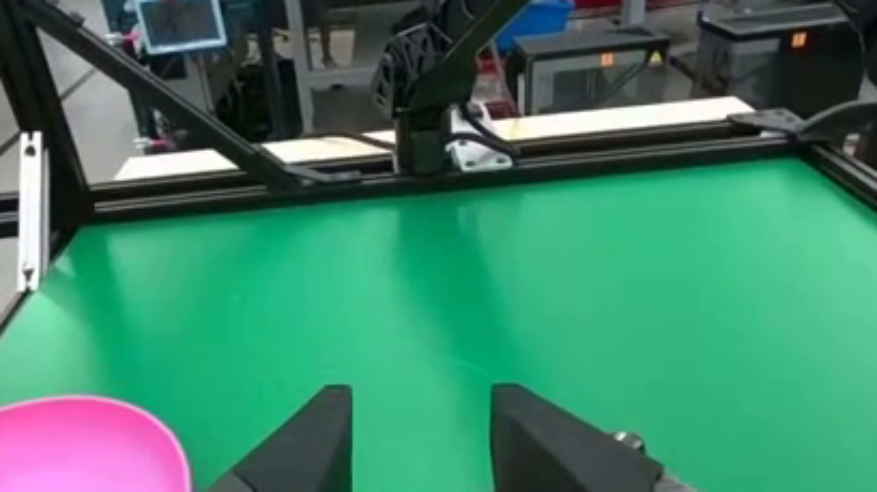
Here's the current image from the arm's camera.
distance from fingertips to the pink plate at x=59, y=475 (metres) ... 0.364
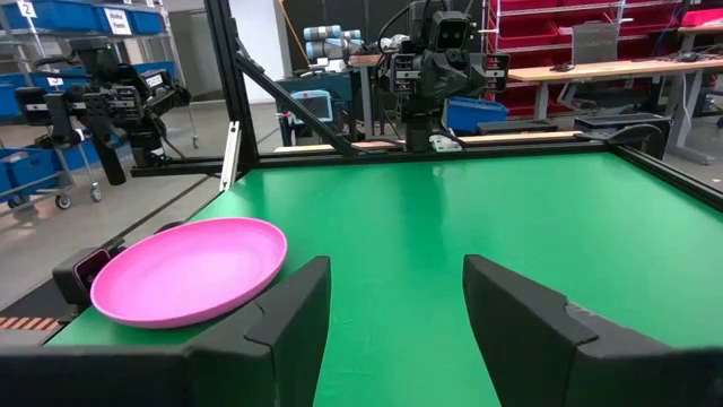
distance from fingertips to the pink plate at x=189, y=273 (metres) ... 0.371
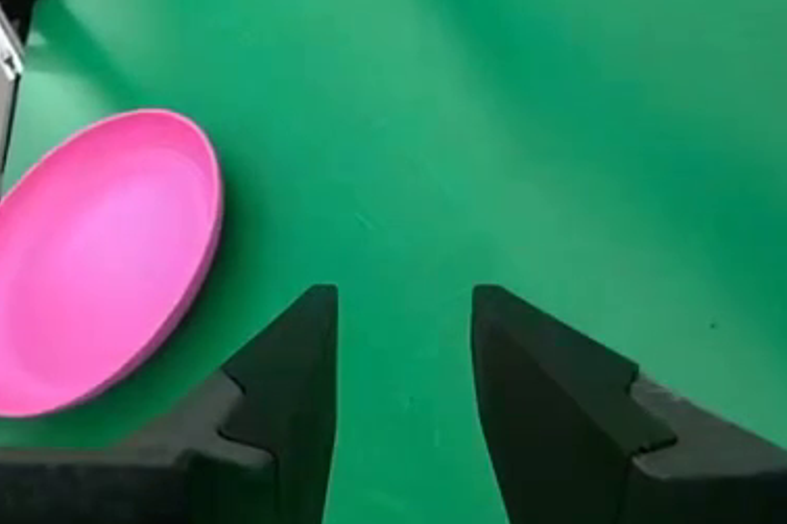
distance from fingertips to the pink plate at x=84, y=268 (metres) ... 0.346
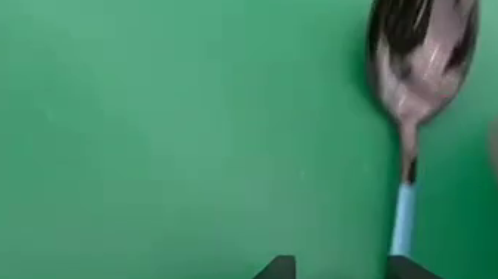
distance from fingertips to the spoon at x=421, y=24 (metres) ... 0.068
